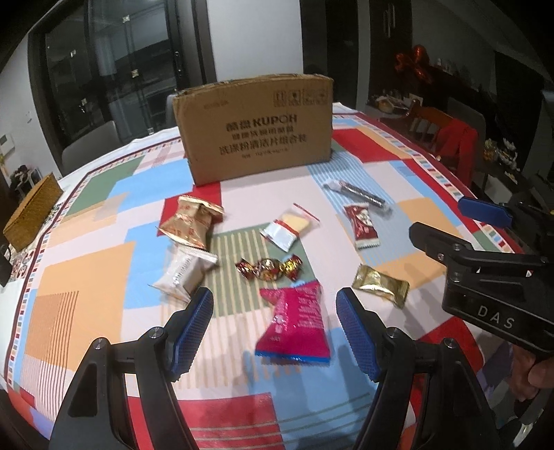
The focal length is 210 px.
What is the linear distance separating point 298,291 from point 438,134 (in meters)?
0.816

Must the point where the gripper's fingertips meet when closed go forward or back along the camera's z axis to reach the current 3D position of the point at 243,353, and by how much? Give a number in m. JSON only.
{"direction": "forward", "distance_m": 0.028}

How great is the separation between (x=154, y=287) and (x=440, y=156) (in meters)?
0.751

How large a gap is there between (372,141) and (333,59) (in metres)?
3.261

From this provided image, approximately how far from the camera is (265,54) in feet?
3.331

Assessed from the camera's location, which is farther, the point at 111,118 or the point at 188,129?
the point at 111,118

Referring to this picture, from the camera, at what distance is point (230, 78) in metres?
1.096

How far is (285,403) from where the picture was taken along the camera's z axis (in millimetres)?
125

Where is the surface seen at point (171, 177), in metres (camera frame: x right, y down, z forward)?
(-0.198, -0.111, 0.364)

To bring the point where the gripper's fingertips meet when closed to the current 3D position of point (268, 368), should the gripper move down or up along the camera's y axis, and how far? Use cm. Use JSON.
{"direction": "down", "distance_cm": 7.2}

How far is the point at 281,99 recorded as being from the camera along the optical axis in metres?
0.252

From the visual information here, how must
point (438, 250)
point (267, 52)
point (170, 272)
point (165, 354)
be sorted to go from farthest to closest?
point (267, 52)
point (170, 272)
point (438, 250)
point (165, 354)

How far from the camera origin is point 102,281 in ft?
0.693

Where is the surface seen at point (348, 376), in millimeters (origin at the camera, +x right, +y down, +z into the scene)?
(58, 112, 135)

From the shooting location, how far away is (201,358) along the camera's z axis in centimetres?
15.5

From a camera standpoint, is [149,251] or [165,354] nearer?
[165,354]

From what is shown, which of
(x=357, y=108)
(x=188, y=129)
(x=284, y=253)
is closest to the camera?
(x=284, y=253)

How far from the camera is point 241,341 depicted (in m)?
0.166

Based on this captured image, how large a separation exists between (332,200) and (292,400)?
24.3 centimetres

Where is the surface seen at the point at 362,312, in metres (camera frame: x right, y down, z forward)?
(0.041, 0.036, 0.089)

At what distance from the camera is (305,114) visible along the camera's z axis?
0.902 ft

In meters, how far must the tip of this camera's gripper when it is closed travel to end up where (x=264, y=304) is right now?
0.067

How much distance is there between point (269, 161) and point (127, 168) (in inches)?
15.95

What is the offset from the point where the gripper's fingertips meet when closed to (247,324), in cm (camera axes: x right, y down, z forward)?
(-2.4, 4.5, 4.7)

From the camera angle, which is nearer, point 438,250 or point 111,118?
point 438,250

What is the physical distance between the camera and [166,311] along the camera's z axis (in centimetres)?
18.7

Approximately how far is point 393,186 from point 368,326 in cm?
29.5
